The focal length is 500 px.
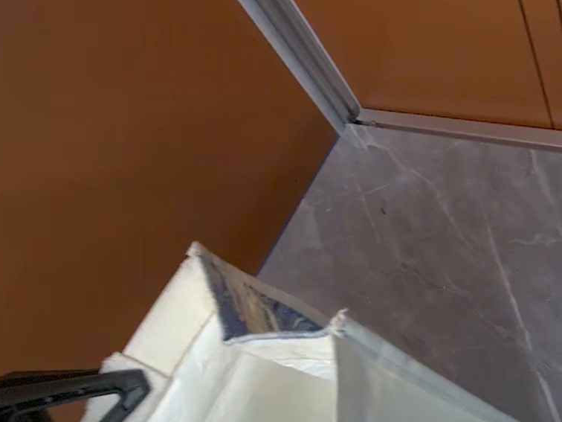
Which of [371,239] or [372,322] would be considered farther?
[371,239]

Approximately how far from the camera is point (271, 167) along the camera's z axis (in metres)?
0.763

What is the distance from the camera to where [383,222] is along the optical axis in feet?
2.064

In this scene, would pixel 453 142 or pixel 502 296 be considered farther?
pixel 453 142

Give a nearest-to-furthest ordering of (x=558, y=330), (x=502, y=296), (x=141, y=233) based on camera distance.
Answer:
(x=558, y=330) < (x=502, y=296) < (x=141, y=233)

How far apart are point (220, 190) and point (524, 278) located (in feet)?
1.367

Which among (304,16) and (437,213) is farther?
(304,16)

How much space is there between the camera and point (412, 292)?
1.791 feet

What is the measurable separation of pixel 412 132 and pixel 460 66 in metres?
0.120

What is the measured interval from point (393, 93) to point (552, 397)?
1.496 feet

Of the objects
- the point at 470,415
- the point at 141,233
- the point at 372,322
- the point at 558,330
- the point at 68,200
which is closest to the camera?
the point at 470,415

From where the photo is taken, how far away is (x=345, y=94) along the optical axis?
2.574 ft

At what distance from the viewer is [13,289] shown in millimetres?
591

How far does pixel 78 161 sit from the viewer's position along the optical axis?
0.611 meters

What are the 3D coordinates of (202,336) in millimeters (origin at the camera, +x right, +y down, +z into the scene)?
(-46, 74, 329)

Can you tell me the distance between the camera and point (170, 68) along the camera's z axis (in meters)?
0.655

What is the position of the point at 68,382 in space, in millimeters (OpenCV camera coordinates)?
(-117, 93, 317)

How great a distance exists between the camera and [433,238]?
56.8 centimetres

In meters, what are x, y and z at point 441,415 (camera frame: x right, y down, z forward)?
(0.086, 0.103, 0.253)

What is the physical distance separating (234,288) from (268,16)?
0.486 metres

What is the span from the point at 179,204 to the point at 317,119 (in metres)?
0.253

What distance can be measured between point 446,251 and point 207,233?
1.077 ft

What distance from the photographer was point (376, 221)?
636 millimetres
